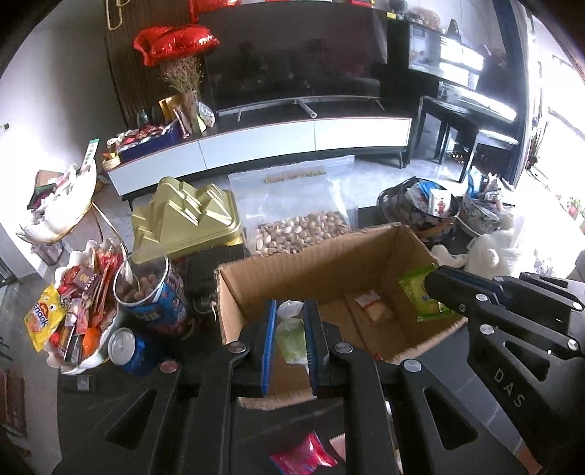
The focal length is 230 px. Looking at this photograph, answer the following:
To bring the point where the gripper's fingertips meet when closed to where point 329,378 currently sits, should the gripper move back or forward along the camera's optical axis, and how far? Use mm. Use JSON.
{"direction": "back", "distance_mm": 66}

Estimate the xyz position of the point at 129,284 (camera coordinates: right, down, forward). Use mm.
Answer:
(-250, 56, 282)

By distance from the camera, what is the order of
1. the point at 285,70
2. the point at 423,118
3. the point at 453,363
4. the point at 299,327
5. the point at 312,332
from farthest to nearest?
the point at 423,118 > the point at 285,70 > the point at 453,363 > the point at 299,327 > the point at 312,332

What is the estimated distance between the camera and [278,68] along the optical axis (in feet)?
3.419

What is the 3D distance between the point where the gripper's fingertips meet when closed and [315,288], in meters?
0.180

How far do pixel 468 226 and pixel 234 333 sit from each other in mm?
566

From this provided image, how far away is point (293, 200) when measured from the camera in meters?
0.370

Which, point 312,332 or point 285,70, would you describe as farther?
point 285,70

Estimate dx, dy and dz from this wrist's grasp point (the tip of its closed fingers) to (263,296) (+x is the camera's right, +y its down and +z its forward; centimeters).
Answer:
(-3.5, 2.7, 15.6)

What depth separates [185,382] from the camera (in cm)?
6.2

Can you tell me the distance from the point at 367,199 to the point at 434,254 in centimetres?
86.3

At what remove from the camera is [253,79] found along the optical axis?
1075mm

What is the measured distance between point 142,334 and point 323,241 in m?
0.270

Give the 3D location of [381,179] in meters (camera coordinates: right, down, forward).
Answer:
(0.585, -0.443, 1.306)

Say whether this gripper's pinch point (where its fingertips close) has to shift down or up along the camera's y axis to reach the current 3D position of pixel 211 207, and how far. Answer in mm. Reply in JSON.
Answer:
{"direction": "up", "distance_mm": 99}

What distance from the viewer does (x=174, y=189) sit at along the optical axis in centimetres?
30.4

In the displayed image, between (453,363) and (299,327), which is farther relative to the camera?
(453,363)

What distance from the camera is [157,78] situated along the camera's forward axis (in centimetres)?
93.6

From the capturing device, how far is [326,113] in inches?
44.87

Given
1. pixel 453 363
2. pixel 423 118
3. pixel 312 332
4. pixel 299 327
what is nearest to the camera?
pixel 312 332

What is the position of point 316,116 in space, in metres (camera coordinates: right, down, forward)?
(0.144, -0.730, 1.084)

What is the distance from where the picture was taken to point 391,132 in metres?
1.184

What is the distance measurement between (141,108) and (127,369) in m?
1.629

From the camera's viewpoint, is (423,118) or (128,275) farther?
(423,118)

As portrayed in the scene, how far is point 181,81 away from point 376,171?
1364 millimetres

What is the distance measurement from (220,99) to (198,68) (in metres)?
0.270

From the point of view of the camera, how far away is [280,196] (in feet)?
1.184
